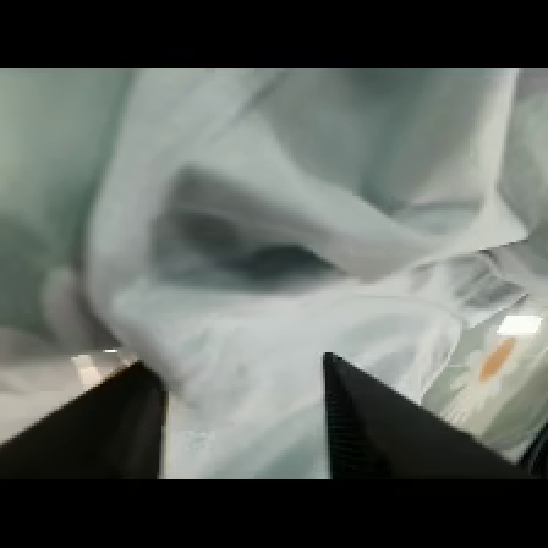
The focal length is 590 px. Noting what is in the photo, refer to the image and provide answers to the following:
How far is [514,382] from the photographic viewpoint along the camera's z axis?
17.84 inches

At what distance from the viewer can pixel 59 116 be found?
0.399 ft

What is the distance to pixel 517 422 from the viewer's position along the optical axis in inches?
20.63

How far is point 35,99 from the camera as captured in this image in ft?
0.384

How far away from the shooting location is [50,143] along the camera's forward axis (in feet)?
0.403

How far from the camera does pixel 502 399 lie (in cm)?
45.8

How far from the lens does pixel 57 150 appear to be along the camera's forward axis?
4.90 inches
